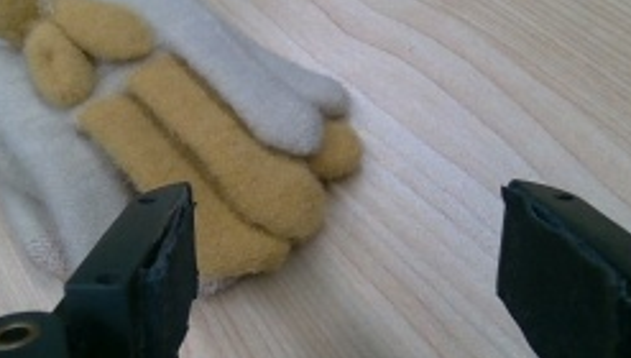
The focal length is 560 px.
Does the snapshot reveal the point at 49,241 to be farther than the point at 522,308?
Yes

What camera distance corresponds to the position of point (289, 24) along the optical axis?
0.199 m

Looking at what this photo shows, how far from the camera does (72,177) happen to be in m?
0.143

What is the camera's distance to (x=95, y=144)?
14.7cm

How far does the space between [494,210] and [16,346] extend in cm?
13.1

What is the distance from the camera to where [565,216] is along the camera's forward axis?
0.085 metres

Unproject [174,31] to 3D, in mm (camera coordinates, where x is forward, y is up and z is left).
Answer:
(158, 42, 40)

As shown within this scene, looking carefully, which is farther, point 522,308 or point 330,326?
point 330,326

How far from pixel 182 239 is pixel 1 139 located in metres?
0.090

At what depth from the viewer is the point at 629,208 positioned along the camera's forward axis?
15.9 cm

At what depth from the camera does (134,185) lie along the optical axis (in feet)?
0.494

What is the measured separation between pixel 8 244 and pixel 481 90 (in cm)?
15.6

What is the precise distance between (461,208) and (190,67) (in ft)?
0.287

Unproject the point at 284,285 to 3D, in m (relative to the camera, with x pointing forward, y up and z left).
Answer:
(0.156, -0.030, 0.009)

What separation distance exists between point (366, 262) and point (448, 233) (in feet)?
0.082

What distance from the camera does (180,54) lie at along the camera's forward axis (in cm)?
15.6

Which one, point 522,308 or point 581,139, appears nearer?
point 522,308

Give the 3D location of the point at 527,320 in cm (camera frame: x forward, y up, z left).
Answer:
(9.4, -2.4, -3.5)

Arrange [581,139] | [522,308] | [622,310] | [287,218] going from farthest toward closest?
1. [581,139]
2. [287,218]
3. [522,308]
4. [622,310]

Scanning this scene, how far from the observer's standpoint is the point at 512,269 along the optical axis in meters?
0.098

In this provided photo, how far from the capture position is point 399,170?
0.557 feet

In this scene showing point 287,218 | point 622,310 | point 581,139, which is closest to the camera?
point 622,310

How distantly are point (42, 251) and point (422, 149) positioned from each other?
0.117m
